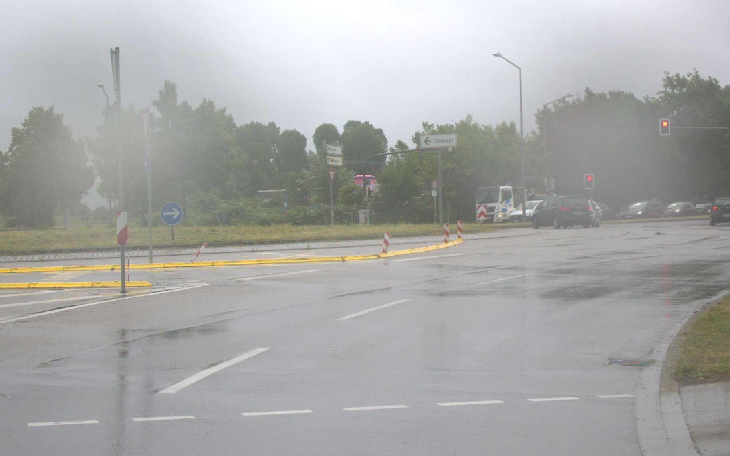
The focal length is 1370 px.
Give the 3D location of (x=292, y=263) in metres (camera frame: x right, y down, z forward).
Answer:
(-1.48, 0.72, 28.06)

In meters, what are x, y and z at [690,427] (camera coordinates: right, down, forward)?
(2.15, 1.31, 9.07)

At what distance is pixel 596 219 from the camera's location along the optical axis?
66.4m

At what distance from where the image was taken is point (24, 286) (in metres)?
21.8

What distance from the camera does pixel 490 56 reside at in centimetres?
4506

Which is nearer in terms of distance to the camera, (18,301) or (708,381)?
(708,381)

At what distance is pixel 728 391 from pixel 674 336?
3807 millimetres

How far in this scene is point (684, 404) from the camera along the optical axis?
10.1 meters

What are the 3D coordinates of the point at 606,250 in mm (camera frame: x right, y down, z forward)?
(5554, 527, 31566)

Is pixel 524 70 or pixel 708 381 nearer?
pixel 708 381

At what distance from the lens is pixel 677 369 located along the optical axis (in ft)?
37.4

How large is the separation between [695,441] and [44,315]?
10.4 m

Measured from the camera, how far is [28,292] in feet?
68.6

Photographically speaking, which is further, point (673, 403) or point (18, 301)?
point (18, 301)

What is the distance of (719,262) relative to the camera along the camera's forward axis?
853cm

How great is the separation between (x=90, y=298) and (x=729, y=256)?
507 inches

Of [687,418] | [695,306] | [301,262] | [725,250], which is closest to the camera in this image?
[725,250]

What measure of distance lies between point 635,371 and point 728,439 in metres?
3.53

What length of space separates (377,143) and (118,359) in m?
25.8

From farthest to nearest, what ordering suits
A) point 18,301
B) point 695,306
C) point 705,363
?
point 18,301 → point 695,306 → point 705,363

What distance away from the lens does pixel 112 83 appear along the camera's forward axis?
20.8 m

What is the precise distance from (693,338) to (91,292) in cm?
1044

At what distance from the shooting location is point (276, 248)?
33.2 meters
